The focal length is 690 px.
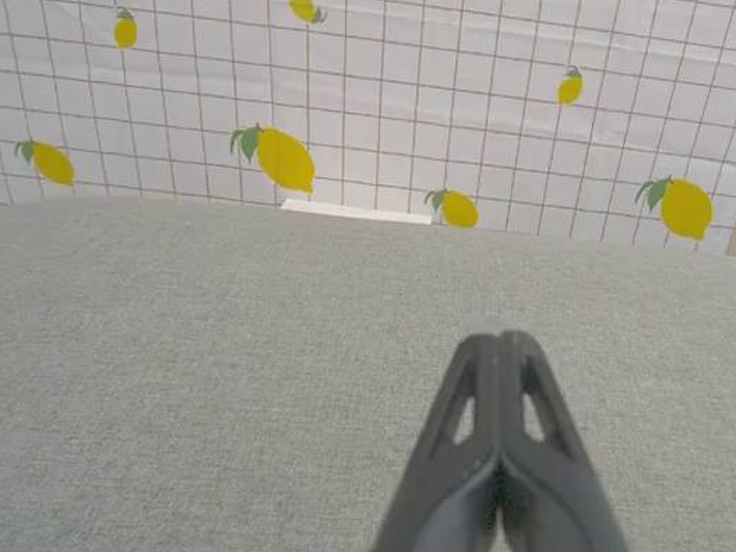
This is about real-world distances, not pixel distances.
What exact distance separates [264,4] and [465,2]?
0.255m

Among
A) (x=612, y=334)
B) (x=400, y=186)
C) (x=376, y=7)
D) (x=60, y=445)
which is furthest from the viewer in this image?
(x=400, y=186)

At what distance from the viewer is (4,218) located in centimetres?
50.5

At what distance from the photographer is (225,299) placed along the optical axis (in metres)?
0.389

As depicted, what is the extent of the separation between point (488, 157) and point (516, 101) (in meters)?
0.087

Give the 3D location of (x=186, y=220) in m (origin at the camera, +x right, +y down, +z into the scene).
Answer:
(-0.122, -0.038, 0.492)

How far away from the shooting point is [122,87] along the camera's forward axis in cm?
99.2

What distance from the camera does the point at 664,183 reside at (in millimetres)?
934

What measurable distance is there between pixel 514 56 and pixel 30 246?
647 mm

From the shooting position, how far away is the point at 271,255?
44.2 cm

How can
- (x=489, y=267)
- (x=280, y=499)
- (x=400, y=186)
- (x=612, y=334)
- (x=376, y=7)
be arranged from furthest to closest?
(x=400, y=186) → (x=376, y=7) → (x=489, y=267) → (x=612, y=334) → (x=280, y=499)

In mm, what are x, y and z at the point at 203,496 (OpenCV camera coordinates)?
(-63, 85, 270)

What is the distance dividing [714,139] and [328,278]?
0.716 m

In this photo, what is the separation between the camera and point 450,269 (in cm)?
43.0

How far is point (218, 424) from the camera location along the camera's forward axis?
30.5 cm

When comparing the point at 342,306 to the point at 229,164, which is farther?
the point at 229,164

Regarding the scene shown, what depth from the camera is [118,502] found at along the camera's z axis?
269mm

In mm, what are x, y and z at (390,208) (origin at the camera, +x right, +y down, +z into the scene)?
(34, -99, 1011)

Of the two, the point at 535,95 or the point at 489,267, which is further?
the point at 535,95

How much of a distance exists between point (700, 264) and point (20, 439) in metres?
0.410

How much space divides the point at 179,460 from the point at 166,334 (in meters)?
0.091

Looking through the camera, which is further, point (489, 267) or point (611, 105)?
point (611, 105)

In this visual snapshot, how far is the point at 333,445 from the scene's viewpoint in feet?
0.955
